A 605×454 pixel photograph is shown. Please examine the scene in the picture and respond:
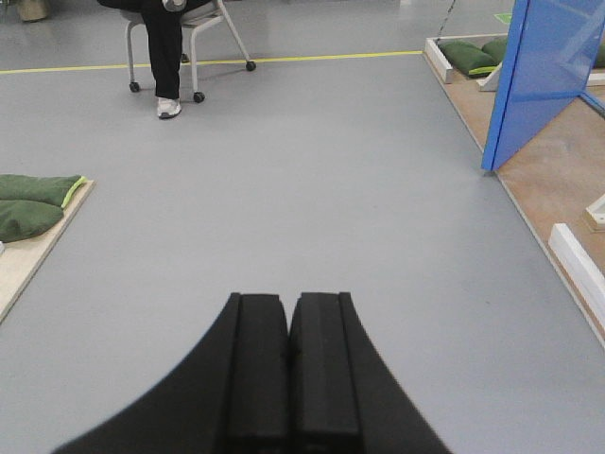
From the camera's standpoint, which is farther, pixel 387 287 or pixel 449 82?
pixel 449 82

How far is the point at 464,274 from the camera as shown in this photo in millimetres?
1360

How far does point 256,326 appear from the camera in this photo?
12.3cm

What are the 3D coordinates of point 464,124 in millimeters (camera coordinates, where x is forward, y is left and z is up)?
(2137, -772, 378)

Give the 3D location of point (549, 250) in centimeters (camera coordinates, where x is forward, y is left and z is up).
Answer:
(140.2, -75.4, -12.4)

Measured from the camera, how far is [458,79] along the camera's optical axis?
8.294 ft

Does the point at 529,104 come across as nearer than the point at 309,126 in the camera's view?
Yes

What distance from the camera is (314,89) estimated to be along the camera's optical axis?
102.18 inches

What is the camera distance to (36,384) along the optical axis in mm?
1150

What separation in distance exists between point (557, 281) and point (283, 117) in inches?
55.95

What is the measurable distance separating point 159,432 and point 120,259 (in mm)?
1528

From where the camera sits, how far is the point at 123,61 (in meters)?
3.185

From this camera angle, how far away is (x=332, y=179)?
5.984 ft

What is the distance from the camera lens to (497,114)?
1.624 m

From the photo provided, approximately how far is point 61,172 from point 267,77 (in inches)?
51.38

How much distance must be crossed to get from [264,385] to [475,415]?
42.24 inches

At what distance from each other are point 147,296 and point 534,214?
48.77 inches

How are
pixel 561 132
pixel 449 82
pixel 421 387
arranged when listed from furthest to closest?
pixel 449 82 > pixel 561 132 > pixel 421 387

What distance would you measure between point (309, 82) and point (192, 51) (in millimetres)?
660

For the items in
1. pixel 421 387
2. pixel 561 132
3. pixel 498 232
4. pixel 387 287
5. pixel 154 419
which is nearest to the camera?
pixel 154 419

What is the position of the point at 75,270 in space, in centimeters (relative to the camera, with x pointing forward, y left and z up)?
(147.9, 68.3, -19.7)

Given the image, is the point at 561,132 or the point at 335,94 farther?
the point at 335,94

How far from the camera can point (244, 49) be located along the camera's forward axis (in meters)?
2.814
